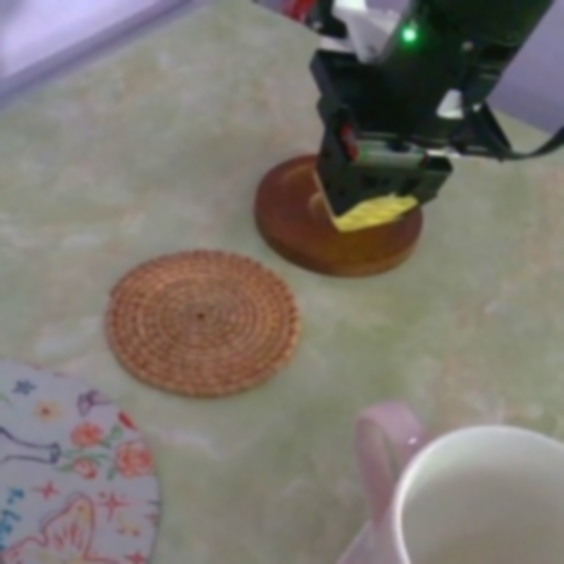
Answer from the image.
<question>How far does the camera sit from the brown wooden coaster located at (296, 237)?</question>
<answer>Around 0.430 meters</answer>
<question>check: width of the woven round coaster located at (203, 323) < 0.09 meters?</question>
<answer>No</answer>
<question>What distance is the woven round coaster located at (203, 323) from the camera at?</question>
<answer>Around 0.391 meters</answer>
